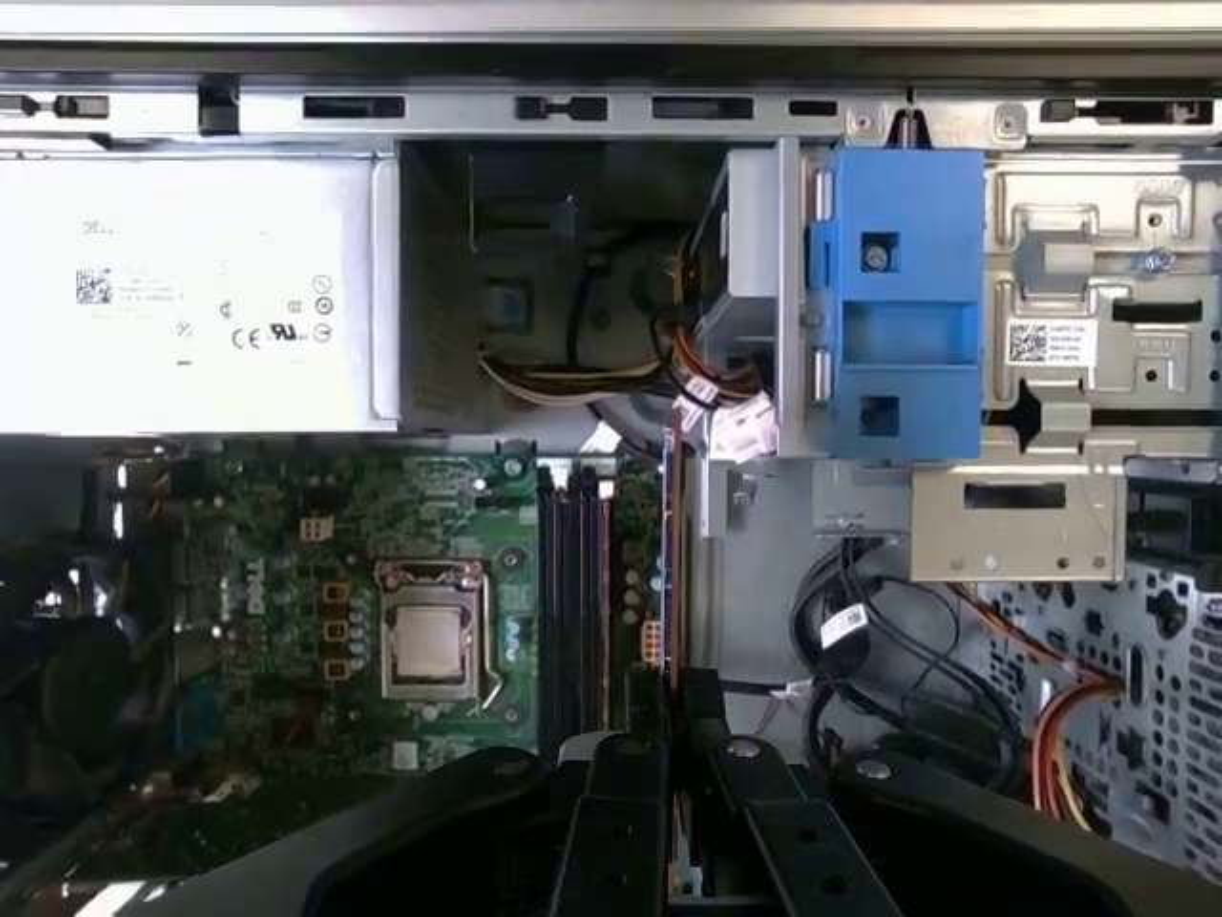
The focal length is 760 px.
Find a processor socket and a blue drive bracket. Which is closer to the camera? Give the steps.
Processor socket: at (434, 600), depth ≈ 35.3 cm
Blue drive bracket: at (898, 258), depth ≈ 20.0 cm
Comparison: 20.0 < 35.3
Closer: blue drive bracket
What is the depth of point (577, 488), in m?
0.346
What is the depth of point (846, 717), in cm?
36.0
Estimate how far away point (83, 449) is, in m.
0.281
